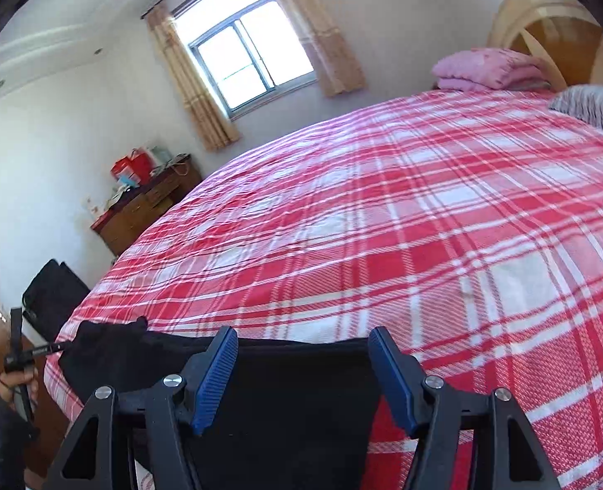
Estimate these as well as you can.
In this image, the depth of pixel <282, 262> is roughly 30 cm.
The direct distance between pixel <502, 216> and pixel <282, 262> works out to 24 cm.
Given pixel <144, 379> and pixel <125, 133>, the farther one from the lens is pixel <125, 133>.
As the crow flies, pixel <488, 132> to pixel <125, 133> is 329 cm.
